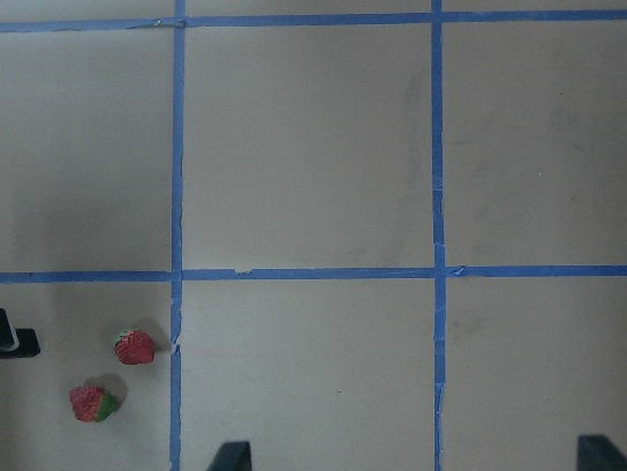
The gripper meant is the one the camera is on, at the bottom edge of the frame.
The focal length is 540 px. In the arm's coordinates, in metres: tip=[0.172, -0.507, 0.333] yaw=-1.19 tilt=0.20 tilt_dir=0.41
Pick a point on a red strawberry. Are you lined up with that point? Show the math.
Red strawberry: at (134, 345)
Spot straight below the gripper: (391, 353)
Gap right in the image ≈ -0.225 m
Gap up in the image ≈ 0.015 m
Image right, in the arm's axes = (cos(yaw), sin(yaw)) = (cos(-1.19), sin(-1.19)) = (0.372, -0.928)
Image up, in the arm's axes = (-sin(yaw), cos(yaw)) = (0.928, 0.372)
Move = gap right × image right + gap up × image up = -0.225 × (0.372, -0.928) + 0.015 × (0.928, 0.372) = (-0.070, 0.214) m
Goal = tip + move = (0.172, -0.507) + (-0.070, 0.214) = (0.102, -0.293) m
Distance to move = √((-0.070)² + 0.214²) = 0.225 m
Lined up (within 0.02 m)? 0.225 ≥ 0.02, so no
